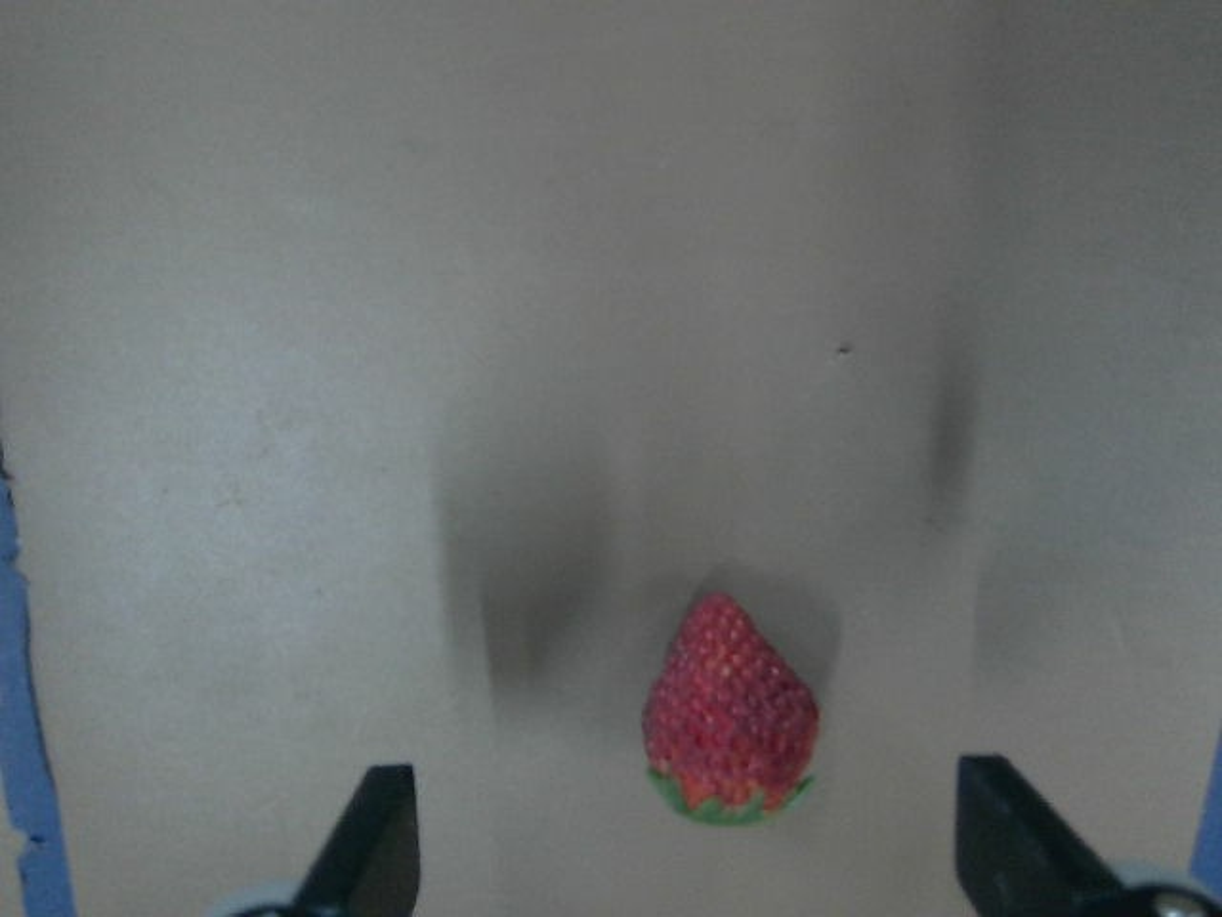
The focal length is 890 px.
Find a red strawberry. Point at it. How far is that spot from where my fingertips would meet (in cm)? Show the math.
Where the fingertips would meet: at (680, 780), depth ≈ 16.0 cm
Red strawberry: at (732, 717), depth ≈ 14.9 cm
Forward = object depth − fingertip depth = 14.9 − 16.0 = -1.1 cm
Right of the fingertips ≈ 0.8 cm
Down from the fingertips ≈ -1.5 cm
Straight-line distance = √(forward² + right² + down²) = √((-1.1)² + 0.8² + (-1.5)²) = 2.0 cm
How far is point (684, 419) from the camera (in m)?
0.162
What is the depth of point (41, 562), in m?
0.162
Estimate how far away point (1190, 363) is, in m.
0.164
